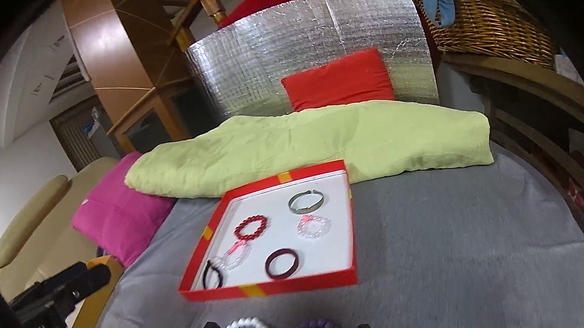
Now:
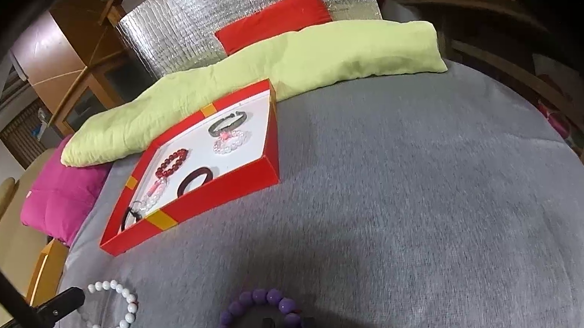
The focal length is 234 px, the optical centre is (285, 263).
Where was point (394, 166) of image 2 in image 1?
[441, 283]
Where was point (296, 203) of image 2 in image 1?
[370, 306]
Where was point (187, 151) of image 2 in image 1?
[266, 219]
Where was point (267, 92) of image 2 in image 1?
[340, 173]
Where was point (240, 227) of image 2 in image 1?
[326, 316]
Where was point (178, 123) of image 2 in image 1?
[254, 182]
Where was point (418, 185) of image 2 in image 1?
[455, 303]
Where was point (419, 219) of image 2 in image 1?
out of view
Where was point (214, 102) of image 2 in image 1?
[291, 171]
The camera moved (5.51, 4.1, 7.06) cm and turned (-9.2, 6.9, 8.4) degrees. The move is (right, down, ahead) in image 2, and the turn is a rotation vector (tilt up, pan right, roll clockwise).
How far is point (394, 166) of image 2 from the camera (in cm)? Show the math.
Same point in image 1: (441, 283)
Lens distortion: too large to triangulate
Depth ~ 16.1 cm
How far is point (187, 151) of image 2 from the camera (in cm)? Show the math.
Same point in image 1: (266, 219)
Lens distortion: too large to triangulate
Depth ~ 30.1 cm
